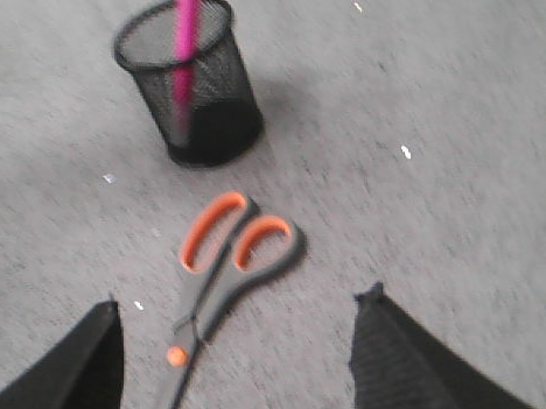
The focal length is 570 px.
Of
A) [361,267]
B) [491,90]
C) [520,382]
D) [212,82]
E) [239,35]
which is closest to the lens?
[520,382]

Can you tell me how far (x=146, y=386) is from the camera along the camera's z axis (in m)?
0.324

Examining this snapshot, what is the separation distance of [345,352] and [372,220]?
91mm

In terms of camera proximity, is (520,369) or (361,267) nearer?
(520,369)

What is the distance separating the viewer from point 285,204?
0.391m

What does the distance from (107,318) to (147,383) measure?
24.3 cm

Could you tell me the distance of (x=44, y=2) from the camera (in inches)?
28.43

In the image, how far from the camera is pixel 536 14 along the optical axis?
465mm

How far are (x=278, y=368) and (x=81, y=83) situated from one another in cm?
38.4

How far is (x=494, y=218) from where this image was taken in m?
0.346

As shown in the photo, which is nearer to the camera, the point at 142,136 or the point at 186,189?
the point at 186,189

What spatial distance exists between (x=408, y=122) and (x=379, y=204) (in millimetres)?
79

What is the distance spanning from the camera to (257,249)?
369mm

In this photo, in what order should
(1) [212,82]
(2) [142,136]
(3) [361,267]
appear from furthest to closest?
(2) [142,136], (1) [212,82], (3) [361,267]

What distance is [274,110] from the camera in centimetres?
46.4

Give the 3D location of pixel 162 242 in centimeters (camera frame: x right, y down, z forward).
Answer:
(-7.6, 2.7, 39.3)

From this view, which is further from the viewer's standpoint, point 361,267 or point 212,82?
point 212,82

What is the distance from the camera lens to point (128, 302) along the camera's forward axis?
366 millimetres

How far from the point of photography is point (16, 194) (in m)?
0.467

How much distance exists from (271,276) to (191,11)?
174mm

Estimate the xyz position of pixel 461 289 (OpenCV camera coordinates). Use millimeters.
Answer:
(102, 46, 320)

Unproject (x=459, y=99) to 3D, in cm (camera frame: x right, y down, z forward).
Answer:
(13.4, -7.6, 42.1)

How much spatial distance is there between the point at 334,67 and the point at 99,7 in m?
0.346
